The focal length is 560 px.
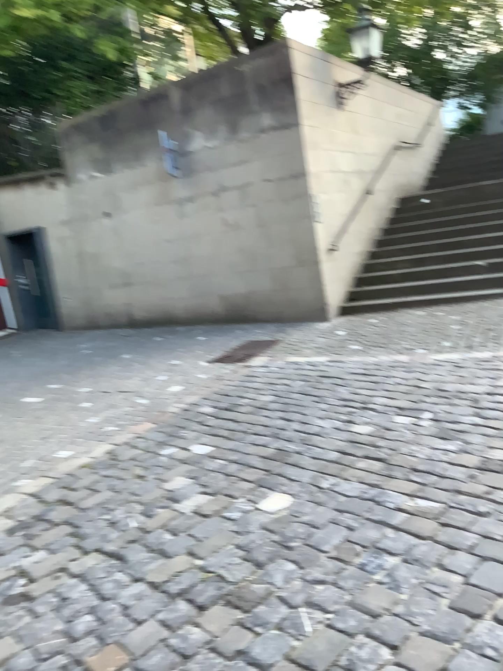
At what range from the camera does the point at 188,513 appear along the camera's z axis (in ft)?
8.97

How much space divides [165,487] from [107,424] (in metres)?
1.47

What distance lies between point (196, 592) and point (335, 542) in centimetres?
59

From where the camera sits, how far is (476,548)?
6.89 feet

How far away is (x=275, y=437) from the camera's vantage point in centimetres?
358

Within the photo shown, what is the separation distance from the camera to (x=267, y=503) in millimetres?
2711

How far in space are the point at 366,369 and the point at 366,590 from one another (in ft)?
9.40

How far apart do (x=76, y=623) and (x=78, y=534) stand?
703 millimetres

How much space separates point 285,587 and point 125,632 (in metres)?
0.58

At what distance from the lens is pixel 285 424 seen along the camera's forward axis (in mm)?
3771

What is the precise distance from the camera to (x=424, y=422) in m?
3.37

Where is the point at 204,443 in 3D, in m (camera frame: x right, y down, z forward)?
(-0.30, 0.76, 3.69)

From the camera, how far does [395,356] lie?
4.97 metres

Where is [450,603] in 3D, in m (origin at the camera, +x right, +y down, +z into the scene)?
(0.65, 0.90, 1.83)

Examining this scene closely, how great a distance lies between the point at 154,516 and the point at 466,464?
1.56 metres

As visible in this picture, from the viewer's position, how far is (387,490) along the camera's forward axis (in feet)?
8.61

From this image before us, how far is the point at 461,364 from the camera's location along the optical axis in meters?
4.43

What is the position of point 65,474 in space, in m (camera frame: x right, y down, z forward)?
(-1.17, 0.92, 3.52)
